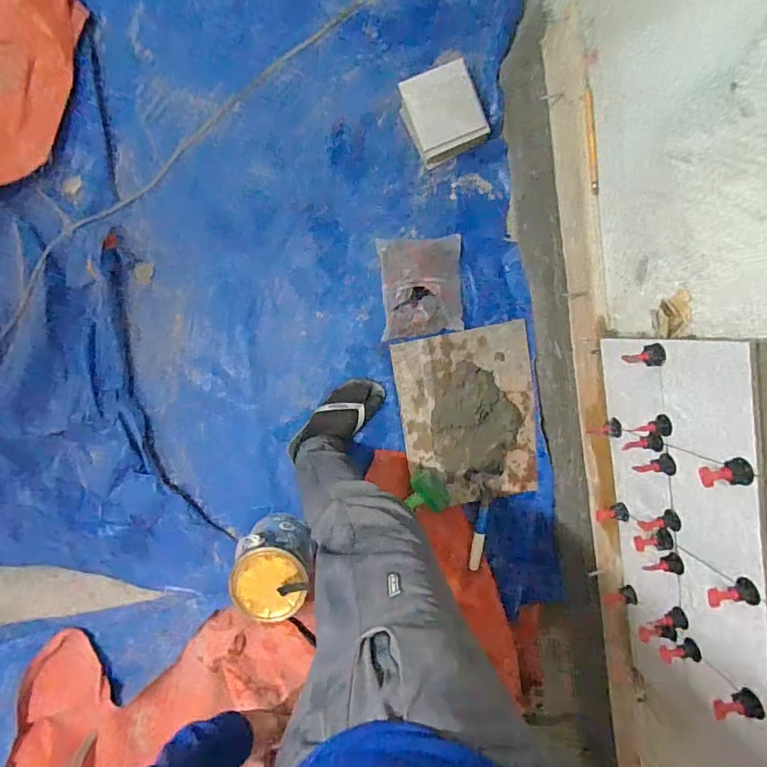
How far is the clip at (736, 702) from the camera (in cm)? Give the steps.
Edges: (711, 705), (762, 705)
Actual size ≈ 6.3 cm
Size in pixels = 762 − 711 = 51 px
Focal length ≈ 480 px
Depth = focal length × actual size / size in pixels = 480 × 6.3 / 51 = 59.3 cm
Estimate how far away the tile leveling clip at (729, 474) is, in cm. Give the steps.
Edges: (698, 474), (754, 471)
Actual size ≈ 6.5 cm
Size in pixels = √((754 − 698)² + (474 − 471)²) = 56 px
Depth = focal length × actual size / size in pixels = 480 × 6.5 / 56 = 55.7 cm
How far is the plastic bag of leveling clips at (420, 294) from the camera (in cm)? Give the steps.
Edges: (419, 238), (419, 337)
Actual size ≈ 23.6 cm
Size in pixels = 337 − 238 = 99 px
Depth = focal length × actual size / size in pixels = 480 × 23.6 / 99 = 114.4 cm
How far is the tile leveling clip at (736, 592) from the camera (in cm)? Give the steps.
Edges: (706, 594), (758, 591)
Actual size ≈ 6.3 cm
Size in pixels = √((758 − 706)² + (594 − 591)²) = 52 px
Depth = focal length × actual size / size in pixels = 480 × 6.3 / 52 = 58.2 cm
